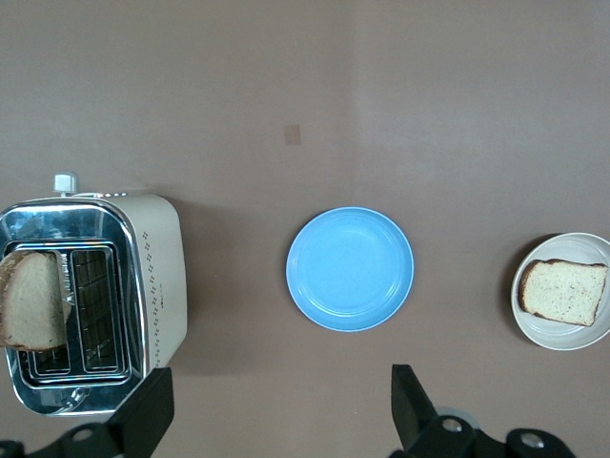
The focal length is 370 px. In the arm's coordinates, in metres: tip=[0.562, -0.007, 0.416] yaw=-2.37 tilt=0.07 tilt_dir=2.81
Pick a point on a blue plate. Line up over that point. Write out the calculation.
Blue plate: pixel (350, 267)
Where the gripper would land: (292, 231)
Offset right in the image ≈ 0.089 m
Offset up in the image ≈ -0.059 m
Image right, in the arm's axes = (cos(yaw), sin(yaw)) = (cos(-2.37), sin(-2.37)) = (-0.717, -0.697)
Image up, in the arm's axes = (-sin(yaw), cos(yaw)) = (0.697, -0.717)
Move = offset right × image right + offset up × image up = 0.089 × (-0.717, -0.697) + (-0.059) × (0.697, -0.717) = (-0.105, -0.020) m
Goal = tip + move = (0.562, -0.007) + (-0.105, -0.020) = (0.457, -0.027) m
Distance to move = √((-0.105)² + (-0.020)²) = 0.107 m
Lined up already (within 0.02 m)? 0.107 ≥ 0.02, so no
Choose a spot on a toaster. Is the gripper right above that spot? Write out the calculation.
Toaster: pixel (115, 242)
Where the gripper would land: (292, 231)
Offset right in the image ≈ -0.188 m
Offset up in the image ≈ 0.021 m (as if seen from straight overhead; perspective puts the point's pixel below the landing spot)
Image right, in the arm's axes = (cos(yaw), sin(yaw)) = (cos(-2.37), sin(-2.37)) = (-0.717, -0.697)
Image up, in the arm's axes = (-sin(yaw), cos(yaw)) = (0.697, -0.717)
Move = offset right × image right + offset up × image up = -0.188 × (-0.717, -0.697) + 0.021 × (0.697, -0.717) = (0.149, 0.116) m
Goal = tip + move = (0.562, -0.007) + (0.149, 0.116) = (0.711, 0.109) m
Distance to move = √(0.149² + 0.116²) = 0.189 m
Lined up (within 0.02 m)? 0.189 ≥ 0.02, so no
